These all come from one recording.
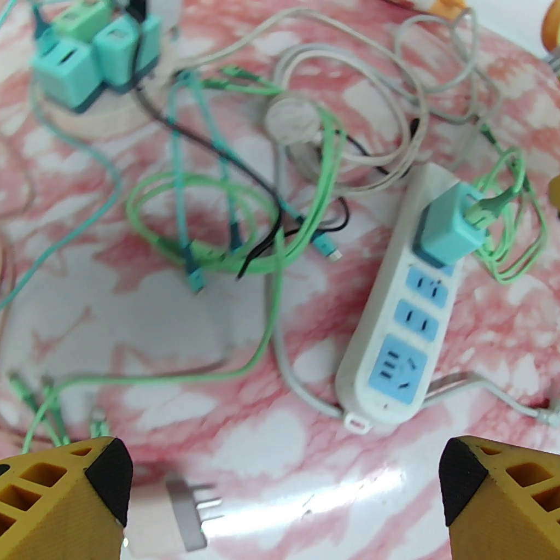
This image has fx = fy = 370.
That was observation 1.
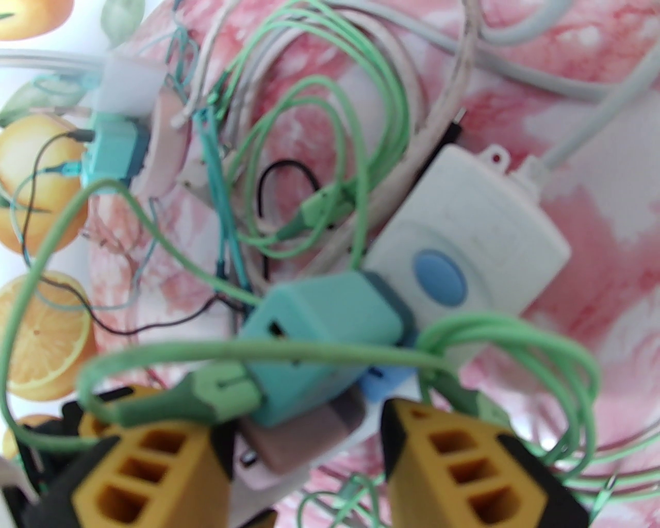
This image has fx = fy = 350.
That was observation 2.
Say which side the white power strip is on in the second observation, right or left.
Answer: right
